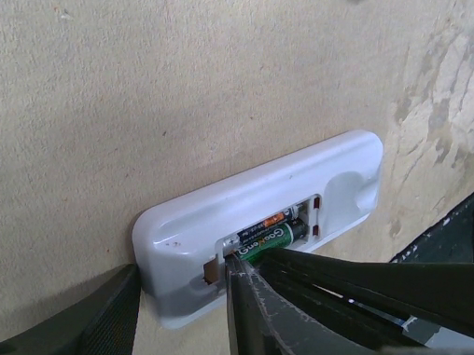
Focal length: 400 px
I need the distance between the fingertips and the white remote control near (x=330, y=175). (in cm) Answer: 7.3 centimeters
